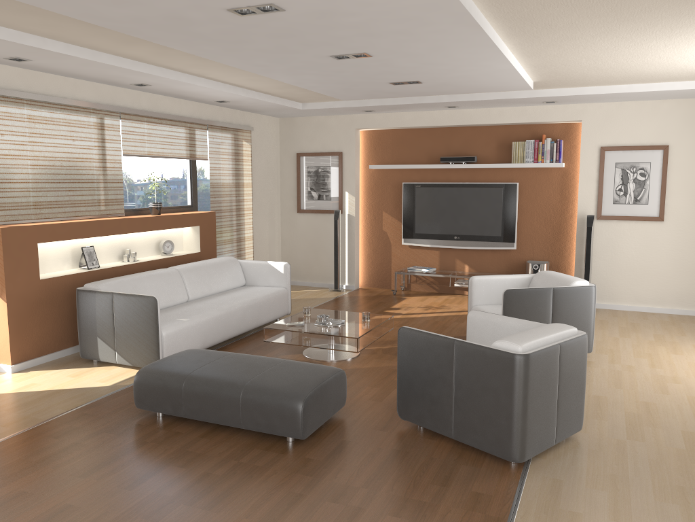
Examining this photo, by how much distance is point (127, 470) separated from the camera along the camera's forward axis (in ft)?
10.8

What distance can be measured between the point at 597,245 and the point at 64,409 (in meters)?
6.16

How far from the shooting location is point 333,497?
3.02m

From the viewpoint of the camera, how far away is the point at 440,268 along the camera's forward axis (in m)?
8.54

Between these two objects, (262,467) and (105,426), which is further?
(105,426)

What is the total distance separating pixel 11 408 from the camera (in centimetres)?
420

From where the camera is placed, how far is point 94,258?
5.87 m

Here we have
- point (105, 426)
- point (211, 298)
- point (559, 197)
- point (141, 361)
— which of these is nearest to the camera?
point (105, 426)

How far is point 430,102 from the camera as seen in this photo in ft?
23.8

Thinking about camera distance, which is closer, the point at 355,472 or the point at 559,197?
the point at 355,472

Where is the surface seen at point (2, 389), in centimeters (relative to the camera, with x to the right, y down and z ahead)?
(-263, 98, 458)

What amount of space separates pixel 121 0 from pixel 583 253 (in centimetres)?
616

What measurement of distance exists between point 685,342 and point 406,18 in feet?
14.5

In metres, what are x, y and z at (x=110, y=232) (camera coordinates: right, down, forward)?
(-2.33, -0.28, 5.91)

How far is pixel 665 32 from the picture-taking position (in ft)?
13.7

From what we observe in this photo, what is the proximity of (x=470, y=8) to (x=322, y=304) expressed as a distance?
489 centimetres

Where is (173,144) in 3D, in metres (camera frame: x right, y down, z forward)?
(-1.97, -1.32, 6.81)

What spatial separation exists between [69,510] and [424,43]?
3512 mm

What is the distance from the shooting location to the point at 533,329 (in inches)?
140

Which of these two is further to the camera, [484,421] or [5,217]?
[5,217]

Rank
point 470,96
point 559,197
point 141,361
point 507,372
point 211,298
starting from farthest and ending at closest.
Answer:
point 559,197 → point 470,96 → point 211,298 → point 141,361 → point 507,372

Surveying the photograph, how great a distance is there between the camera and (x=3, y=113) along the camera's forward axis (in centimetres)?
489

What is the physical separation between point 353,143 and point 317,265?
1.88m
